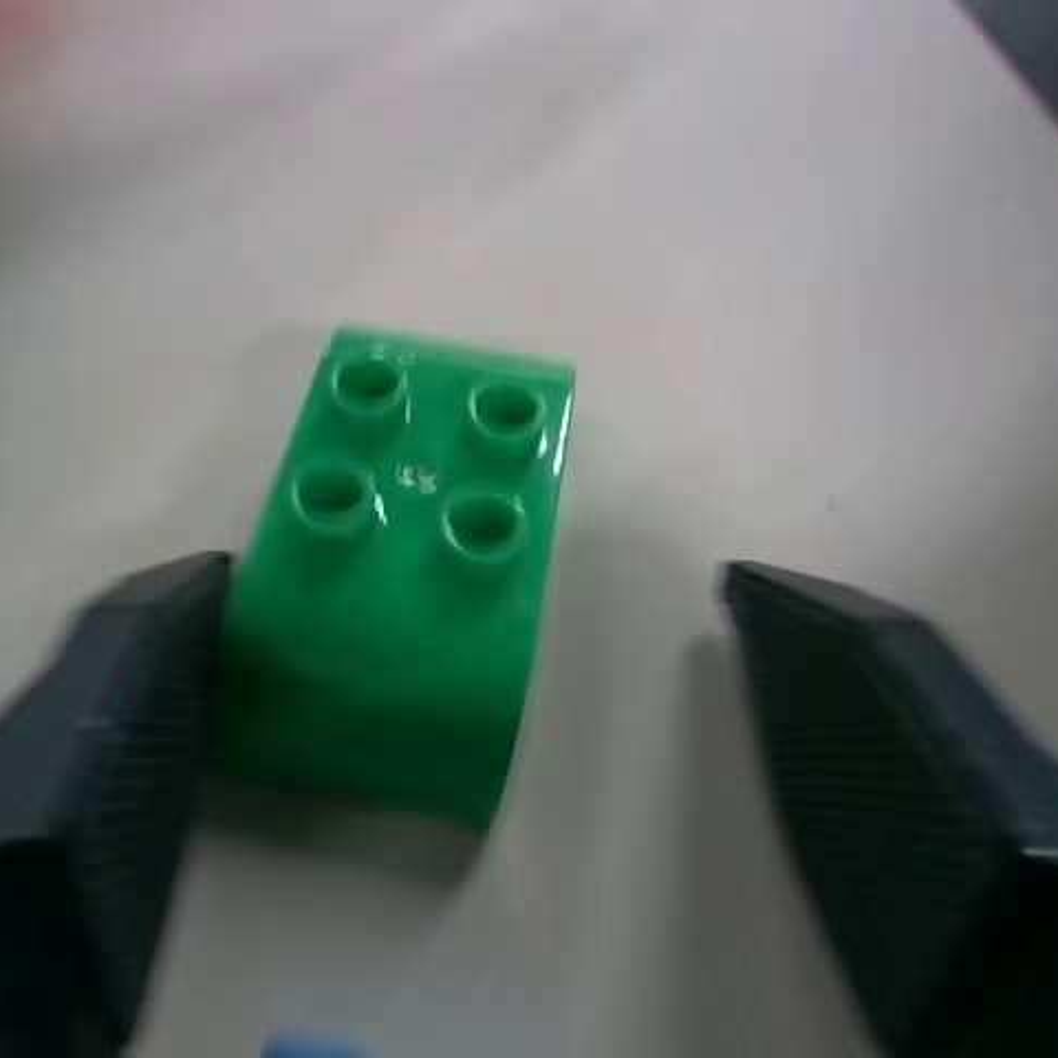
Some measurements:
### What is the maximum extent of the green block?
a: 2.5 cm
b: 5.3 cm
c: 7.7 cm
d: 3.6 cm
b

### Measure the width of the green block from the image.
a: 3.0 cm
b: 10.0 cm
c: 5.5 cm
a

